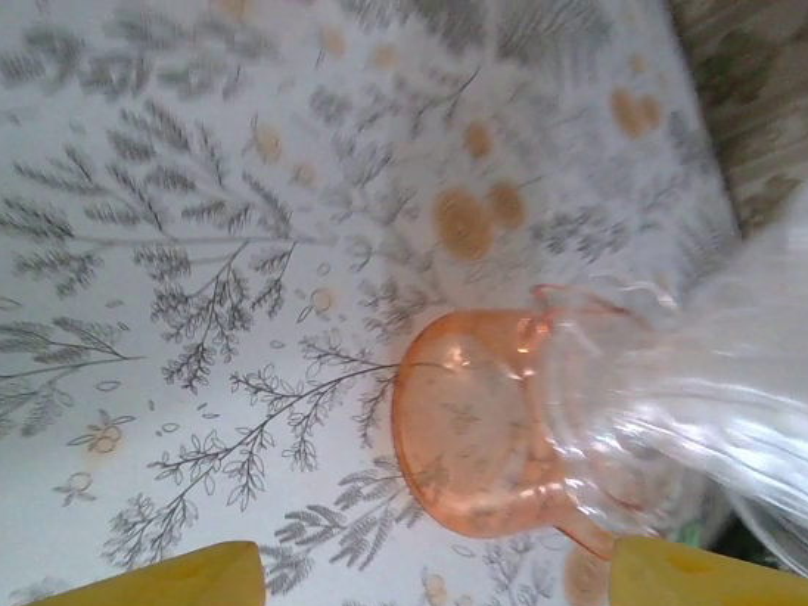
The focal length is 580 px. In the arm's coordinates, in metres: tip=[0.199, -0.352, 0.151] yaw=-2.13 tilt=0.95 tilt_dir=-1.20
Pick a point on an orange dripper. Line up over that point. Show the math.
Orange dripper: pixel (468, 428)
Spot straight below the gripper: (188, 539)
Gap right in the image ≈ 0.126 m
Gap up in the image ≈ 0.047 m
Image right, in the arm's axes = (cos(yaw), sin(yaw)) = (cos(-2.13), sin(-2.13)) = (-0.531, -0.848)
Image up, in the arm's axes = (-sin(yaw), cos(yaw)) = (0.848, -0.531)
Move = gap right · image right + gap up · image up = 0.126 · (-0.531, -0.848) + 0.047 · (0.848, -0.531) = (-0.027, -0.132) m
Target = tip + move = (0.199, -0.352) + (-0.027, -0.132) = (0.172, -0.484) m
Length of the move = √((-0.027)² + (-0.132)²) = 0.135 m
Lined up before moving (within 0.02 m)? 0.135 ≥ 0.02, so no
